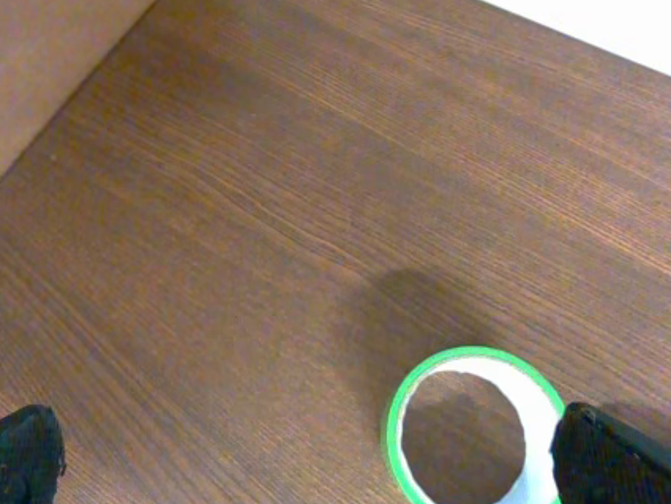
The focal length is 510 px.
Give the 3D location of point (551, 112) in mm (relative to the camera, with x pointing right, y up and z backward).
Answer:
(156, 101, -377)

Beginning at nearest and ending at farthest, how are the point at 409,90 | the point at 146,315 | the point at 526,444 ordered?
1. the point at 526,444
2. the point at 146,315
3. the point at 409,90

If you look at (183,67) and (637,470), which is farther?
(183,67)

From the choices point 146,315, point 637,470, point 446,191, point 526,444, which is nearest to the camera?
point 637,470

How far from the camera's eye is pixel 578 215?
34.9 cm

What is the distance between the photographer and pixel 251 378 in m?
0.314

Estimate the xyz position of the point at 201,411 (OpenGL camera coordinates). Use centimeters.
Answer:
(-8.2, -9.7, -30.8)

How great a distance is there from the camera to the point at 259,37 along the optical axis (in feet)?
1.338

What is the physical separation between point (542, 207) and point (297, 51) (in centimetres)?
21.8

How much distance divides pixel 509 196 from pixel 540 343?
0.100m

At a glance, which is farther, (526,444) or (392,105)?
(392,105)

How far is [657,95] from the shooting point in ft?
1.246

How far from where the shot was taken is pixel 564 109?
1.238 feet

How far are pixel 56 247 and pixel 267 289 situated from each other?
6.05 inches

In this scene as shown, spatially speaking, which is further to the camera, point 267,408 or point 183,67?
point 183,67

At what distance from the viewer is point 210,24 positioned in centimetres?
41.4

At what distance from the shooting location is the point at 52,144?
1.236ft

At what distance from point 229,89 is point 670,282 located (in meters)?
0.332

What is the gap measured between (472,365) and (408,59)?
238mm

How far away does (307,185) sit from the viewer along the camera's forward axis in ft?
1.182

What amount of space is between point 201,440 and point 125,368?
0.219 ft

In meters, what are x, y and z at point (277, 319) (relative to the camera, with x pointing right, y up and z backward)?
(-0.038, -0.043, -0.327)

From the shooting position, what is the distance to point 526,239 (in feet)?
1.127
